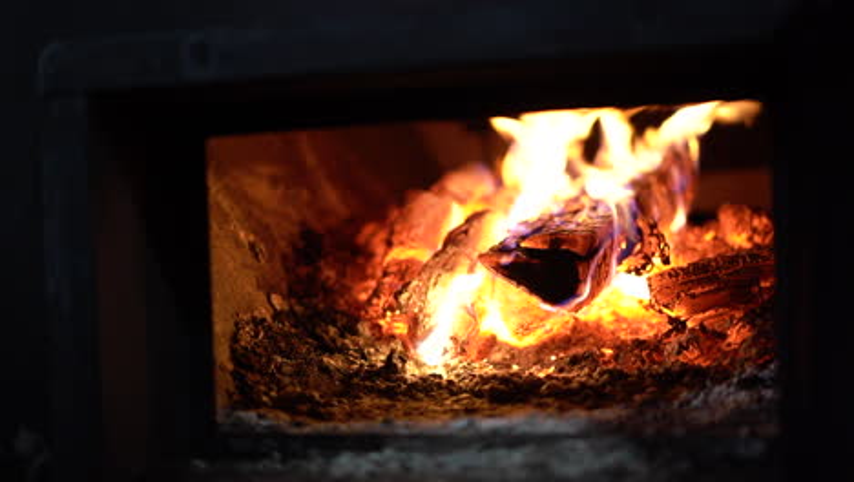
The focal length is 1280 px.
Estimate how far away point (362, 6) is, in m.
0.748
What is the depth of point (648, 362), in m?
0.890
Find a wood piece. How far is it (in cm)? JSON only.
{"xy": [597, 238], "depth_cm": 91.7}
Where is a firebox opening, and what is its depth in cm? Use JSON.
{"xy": [497, 271], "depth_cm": 91.3}
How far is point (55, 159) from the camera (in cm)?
75.8
